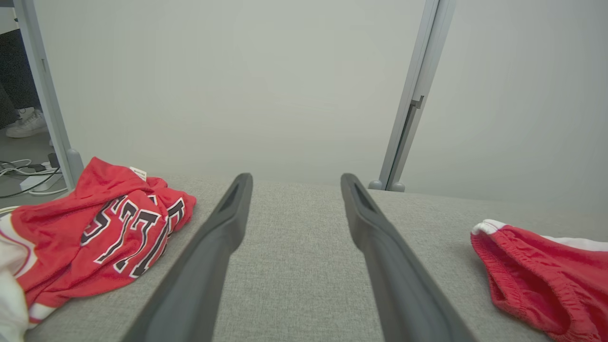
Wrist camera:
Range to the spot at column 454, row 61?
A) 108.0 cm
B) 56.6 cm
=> B
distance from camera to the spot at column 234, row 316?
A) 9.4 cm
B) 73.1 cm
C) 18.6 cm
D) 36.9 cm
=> C
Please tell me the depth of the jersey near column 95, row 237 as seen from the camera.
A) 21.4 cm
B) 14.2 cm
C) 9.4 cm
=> A
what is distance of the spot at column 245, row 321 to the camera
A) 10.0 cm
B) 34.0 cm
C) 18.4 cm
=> C
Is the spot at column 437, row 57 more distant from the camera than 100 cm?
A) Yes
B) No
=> B
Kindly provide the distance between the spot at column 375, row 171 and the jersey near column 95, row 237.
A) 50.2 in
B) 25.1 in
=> B
